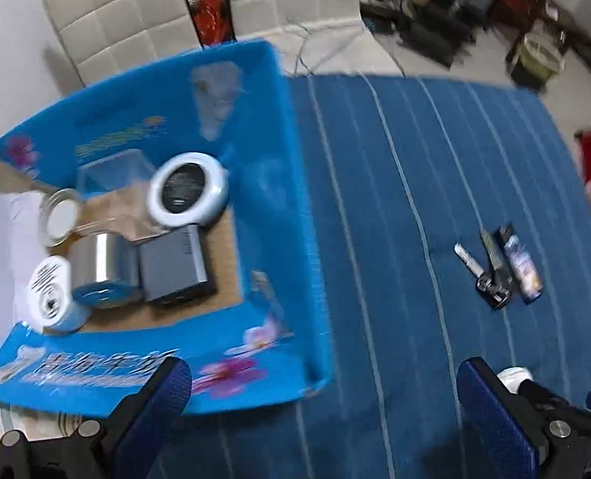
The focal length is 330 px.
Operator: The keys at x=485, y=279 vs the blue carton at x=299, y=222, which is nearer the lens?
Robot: Closer: the blue carton
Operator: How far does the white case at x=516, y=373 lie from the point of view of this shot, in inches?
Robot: Somewhere near 8.7 in.
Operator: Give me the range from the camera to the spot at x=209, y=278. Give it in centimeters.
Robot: Its depth is about 25.2 cm.
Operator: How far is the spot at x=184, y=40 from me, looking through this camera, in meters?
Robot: Depth: 0.811 m.
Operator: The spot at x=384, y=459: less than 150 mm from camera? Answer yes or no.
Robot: No.
